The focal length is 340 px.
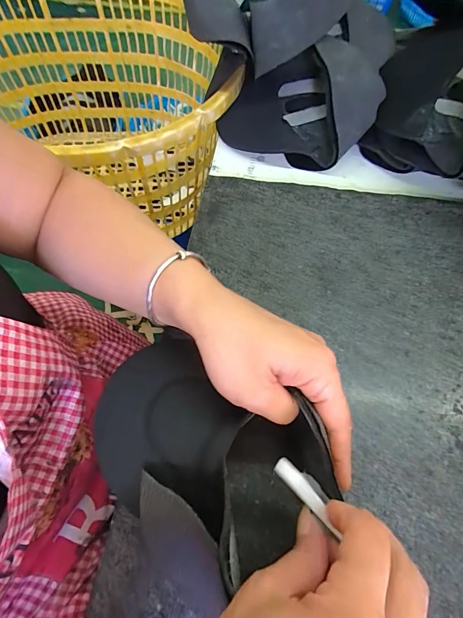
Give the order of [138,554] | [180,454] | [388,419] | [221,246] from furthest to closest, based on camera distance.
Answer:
[221,246] > [388,419] > [138,554] > [180,454]

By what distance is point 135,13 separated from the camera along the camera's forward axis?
61.2cm

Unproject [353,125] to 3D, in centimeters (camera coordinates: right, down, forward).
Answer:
(15.4, -23.3, 41.7)

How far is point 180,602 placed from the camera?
0.817 ft

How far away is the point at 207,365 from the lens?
0.702 ft

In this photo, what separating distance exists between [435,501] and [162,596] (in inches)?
8.72

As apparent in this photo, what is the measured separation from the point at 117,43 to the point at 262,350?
765mm

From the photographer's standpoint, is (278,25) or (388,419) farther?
(278,25)

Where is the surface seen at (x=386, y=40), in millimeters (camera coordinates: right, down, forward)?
(211, -366, 443)

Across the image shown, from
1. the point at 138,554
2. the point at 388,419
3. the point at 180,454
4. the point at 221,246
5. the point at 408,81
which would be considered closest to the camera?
the point at 180,454

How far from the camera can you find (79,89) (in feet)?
2.401

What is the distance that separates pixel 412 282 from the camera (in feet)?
1.185

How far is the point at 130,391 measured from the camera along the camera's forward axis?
243 mm

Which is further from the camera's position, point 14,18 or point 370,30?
point 14,18

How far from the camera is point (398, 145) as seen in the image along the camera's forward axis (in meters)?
0.414

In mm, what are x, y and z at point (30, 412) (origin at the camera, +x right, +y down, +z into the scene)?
(-138, 70, 232)

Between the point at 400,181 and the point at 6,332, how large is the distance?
1.566ft

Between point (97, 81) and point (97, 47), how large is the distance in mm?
67

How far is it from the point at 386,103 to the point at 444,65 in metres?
0.080

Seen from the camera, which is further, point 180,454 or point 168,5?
point 168,5

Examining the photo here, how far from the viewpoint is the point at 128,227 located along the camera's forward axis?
0.860 feet

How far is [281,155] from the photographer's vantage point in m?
0.440

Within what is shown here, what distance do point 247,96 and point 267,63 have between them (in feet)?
0.166
